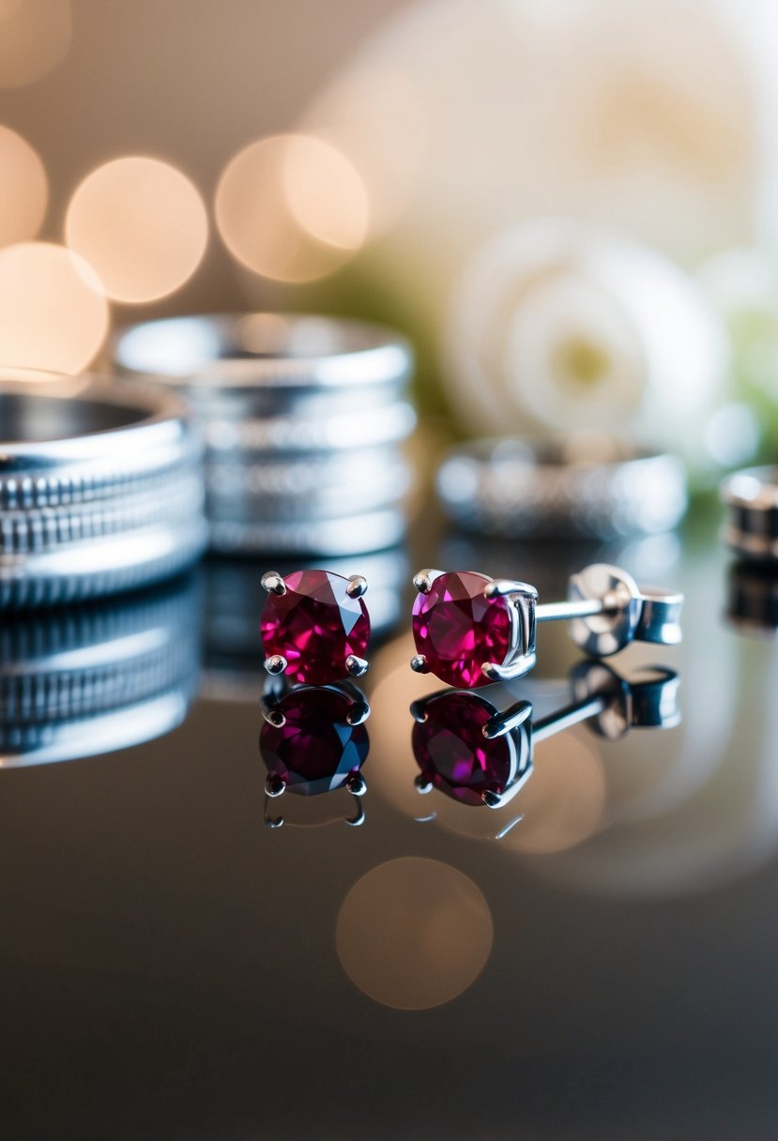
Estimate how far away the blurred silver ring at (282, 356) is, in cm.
17.5
